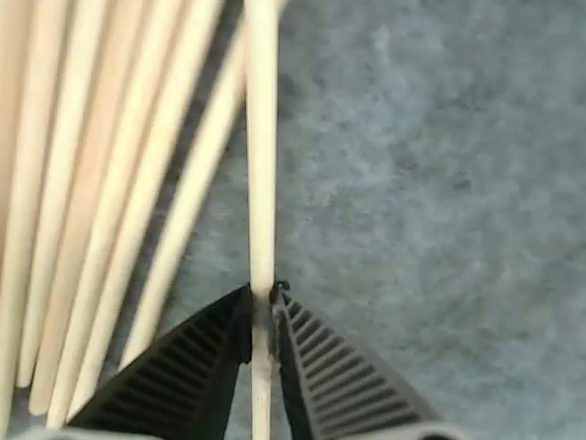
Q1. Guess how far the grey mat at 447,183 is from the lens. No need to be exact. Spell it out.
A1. eleven centimetres

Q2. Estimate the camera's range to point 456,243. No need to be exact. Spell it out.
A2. twelve centimetres

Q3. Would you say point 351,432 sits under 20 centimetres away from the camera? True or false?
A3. true

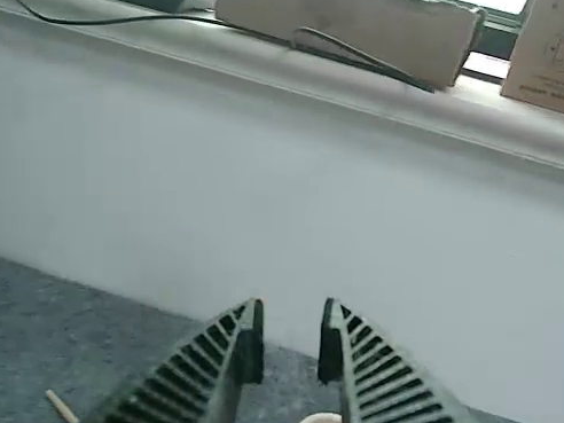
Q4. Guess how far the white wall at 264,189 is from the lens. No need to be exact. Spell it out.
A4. forty-six centimetres

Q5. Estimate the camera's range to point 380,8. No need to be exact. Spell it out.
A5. thirty-four centimetres

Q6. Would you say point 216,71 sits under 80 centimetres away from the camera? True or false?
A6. true

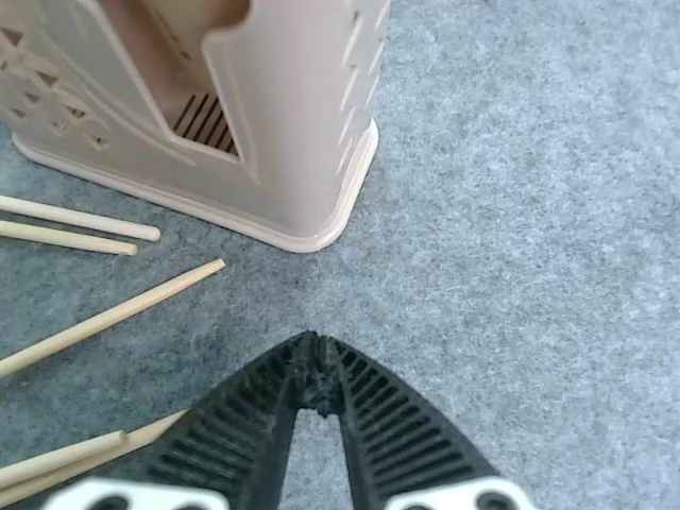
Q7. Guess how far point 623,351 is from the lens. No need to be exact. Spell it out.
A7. seventeen centimetres

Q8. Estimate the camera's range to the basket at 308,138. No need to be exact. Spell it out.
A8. twelve centimetres

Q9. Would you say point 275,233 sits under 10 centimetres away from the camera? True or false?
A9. false

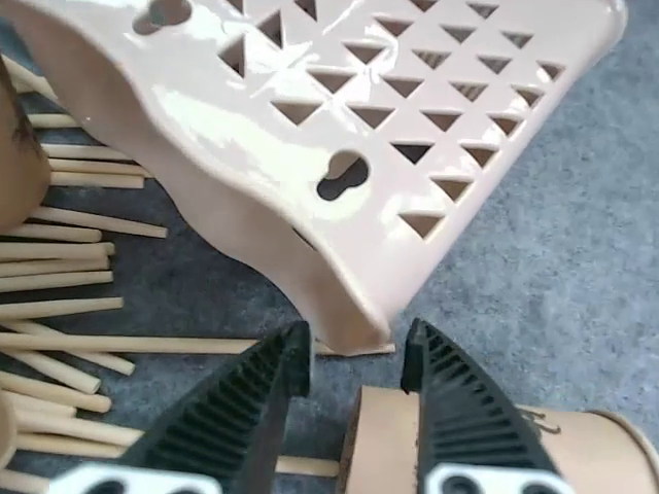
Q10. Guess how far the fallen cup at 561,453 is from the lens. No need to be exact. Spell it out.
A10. fourteen centimetres

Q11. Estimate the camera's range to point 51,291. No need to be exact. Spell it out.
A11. eighteen centimetres

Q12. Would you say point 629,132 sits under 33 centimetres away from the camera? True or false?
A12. true

